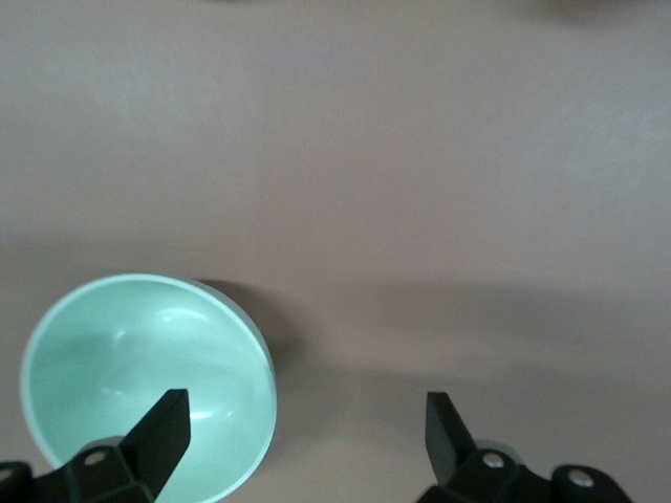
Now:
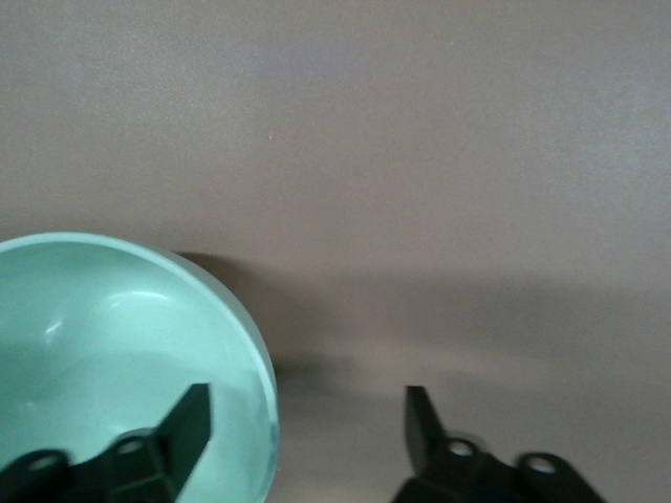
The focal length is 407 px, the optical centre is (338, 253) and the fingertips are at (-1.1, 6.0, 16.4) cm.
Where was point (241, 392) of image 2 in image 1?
[249, 381]
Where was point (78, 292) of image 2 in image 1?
[133, 311]
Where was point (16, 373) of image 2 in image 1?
[90, 365]
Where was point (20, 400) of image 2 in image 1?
[92, 382]
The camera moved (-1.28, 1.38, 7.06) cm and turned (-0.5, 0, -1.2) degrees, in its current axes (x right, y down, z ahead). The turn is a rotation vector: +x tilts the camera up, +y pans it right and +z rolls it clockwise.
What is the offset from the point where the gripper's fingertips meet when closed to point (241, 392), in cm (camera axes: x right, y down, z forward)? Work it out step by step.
Match in image 1: (249, 381)
Lens distortion: small, but the shift is too small to rely on once the turn is undone
Estimated depth ~ 17.8 cm
Right of the camera = (x - centre x) * depth / focal length = (241 - 338) * 17.8 / 407 = -4.2 cm
Down from the camera = (y - centre y) * depth / focal length = (392 - 253) * 17.8 / 407 = 6.1 cm
Offset = (right, down, depth) - fingertips = (-4.2, 6.1, 17.8) - (-1.1, 6.0, 16.4) = (-3.1, 0.1, 1.4) cm
Would closing now pinch that exact spot? maybe
